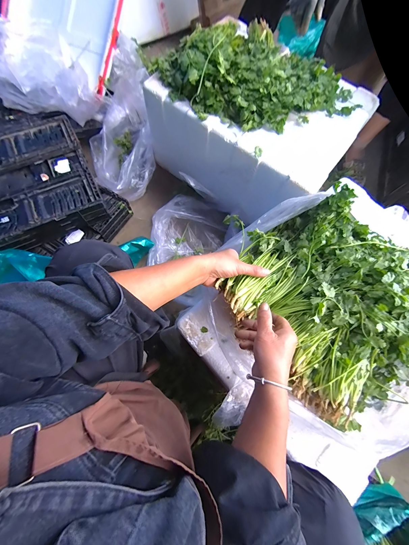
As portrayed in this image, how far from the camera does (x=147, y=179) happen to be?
84.4 cm

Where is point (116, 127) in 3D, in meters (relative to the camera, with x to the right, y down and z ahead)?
(-0.338, -0.560, 0.871)

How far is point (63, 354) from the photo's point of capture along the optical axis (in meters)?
0.256

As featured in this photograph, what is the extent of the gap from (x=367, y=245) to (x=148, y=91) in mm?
666

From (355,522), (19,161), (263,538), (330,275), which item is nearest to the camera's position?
(263,538)

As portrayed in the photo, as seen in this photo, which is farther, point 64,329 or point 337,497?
point 337,497

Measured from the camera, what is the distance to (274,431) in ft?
0.914

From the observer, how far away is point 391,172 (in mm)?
811

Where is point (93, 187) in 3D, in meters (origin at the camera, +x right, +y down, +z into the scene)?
(-0.335, -0.257, 0.684)

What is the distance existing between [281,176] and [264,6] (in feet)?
1.764

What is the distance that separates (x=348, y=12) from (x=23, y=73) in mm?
1131

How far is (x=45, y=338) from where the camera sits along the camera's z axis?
9.06 inches

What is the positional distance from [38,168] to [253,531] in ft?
3.184

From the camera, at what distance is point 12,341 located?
0.636 ft

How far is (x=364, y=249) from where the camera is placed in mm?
423

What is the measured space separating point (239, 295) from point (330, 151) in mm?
513

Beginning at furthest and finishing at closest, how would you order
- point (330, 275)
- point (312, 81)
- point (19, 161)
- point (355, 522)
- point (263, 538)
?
point (19, 161)
point (312, 81)
point (330, 275)
point (355, 522)
point (263, 538)

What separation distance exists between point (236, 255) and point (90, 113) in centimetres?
85.6

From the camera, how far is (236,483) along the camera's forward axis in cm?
25.1

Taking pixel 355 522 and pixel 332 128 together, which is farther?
pixel 332 128

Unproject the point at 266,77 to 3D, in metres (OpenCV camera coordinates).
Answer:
(0.150, -0.471, 0.543)

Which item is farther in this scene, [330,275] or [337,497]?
[330,275]

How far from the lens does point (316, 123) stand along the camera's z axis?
59.5 cm
